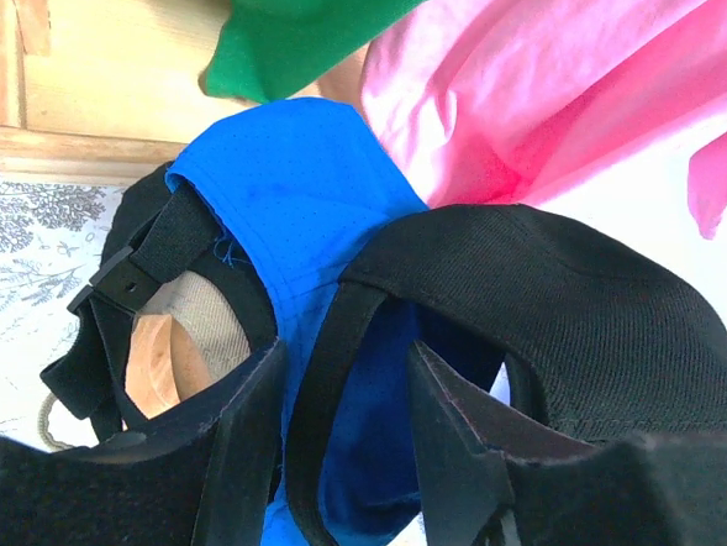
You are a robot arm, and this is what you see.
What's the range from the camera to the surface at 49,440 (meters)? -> 0.301 m.
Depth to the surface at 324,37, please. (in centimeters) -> 34.6 cm.
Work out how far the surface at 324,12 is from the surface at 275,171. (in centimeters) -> 22.3 cm.
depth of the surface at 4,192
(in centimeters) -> 31.9 cm.
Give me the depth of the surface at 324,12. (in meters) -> 0.336 m.
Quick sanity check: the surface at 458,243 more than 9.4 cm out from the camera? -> Yes.
